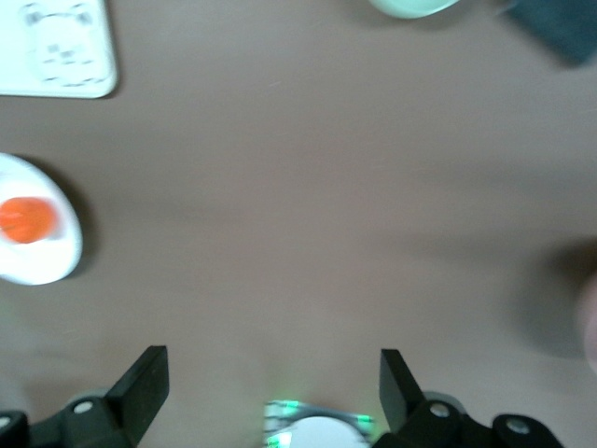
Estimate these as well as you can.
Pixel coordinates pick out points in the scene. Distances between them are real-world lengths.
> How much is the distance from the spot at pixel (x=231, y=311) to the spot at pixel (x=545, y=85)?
My estimate is 53.3 cm.
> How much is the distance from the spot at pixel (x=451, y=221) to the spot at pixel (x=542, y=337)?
My estimate is 23.3 cm.
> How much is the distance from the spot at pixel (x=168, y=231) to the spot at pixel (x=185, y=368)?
My estimate is 27.6 cm.
